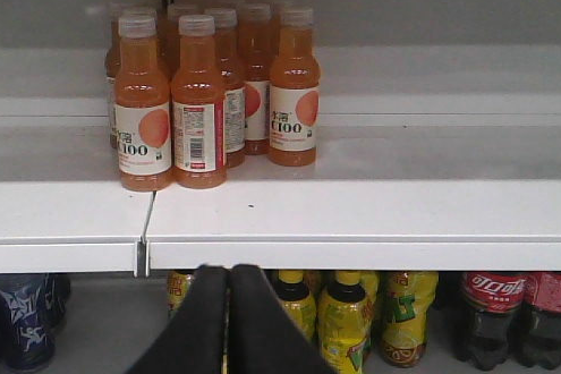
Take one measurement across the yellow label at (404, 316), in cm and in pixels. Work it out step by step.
Real size: about 5.6 cm
Edge pixels: (384, 314), (426, 319)
Size in the image = sqrt((426 - 384)^2 + (319 - 314)^2) = 42 px
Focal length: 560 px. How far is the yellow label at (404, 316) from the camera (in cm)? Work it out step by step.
Depth = focal length * real size / size in the image = 560 * 5.6 / 42 = 74.7 cm
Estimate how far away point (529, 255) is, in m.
0.567
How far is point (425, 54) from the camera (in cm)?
83.8
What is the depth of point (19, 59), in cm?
83.7
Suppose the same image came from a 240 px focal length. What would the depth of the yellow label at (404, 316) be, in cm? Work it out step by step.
Depth = focal length * real size / size in the image = 240 * 5.6 / 42 = 32.0 cm
